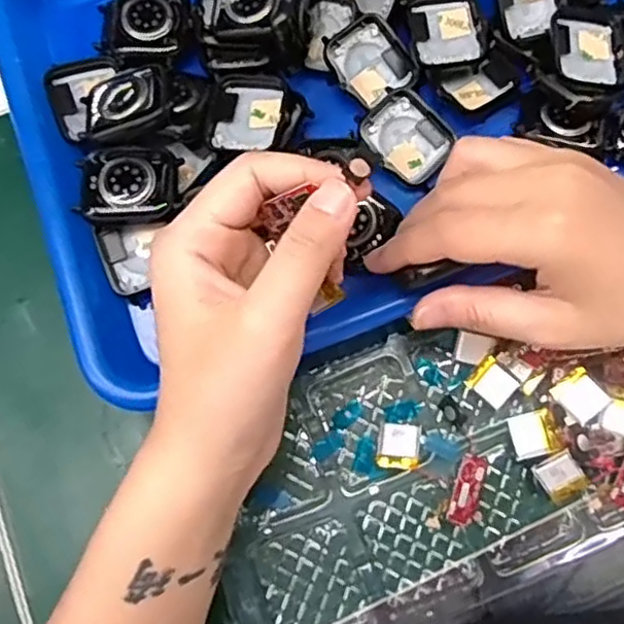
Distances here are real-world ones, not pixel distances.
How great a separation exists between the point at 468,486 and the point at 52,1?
0.31m

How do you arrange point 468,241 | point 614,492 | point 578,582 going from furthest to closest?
1. point 578,582
2. point 614,492
3. point 468,241

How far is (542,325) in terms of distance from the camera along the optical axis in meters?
0.26

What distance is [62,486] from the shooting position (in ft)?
1.07

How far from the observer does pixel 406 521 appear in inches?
12.40

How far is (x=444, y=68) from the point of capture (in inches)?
12.69

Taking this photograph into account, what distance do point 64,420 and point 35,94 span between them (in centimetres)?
15.1

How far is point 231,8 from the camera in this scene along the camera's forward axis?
324mm

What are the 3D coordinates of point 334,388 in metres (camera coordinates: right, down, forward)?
(0.011, 0.035, 0.327)

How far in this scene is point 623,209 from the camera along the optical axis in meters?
0.25

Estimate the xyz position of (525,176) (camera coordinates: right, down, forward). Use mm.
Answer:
(81, -51, 252)

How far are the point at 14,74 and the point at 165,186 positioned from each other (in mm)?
88

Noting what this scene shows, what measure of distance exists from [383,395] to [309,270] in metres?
0.12

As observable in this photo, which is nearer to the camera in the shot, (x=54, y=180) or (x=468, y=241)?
(x=468, y=241)

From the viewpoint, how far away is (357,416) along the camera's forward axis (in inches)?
12.69

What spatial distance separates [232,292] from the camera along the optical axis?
23.1cm

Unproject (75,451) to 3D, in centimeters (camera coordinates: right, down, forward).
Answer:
(-10.6, 6.2, 33.1)

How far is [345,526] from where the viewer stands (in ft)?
1.03

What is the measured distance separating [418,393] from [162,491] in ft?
0.43

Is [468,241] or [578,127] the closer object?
[468,241]

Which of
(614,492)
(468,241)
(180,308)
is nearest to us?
(180,308)

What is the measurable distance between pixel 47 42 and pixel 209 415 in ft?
0.74

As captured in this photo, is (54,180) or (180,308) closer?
(180,308)
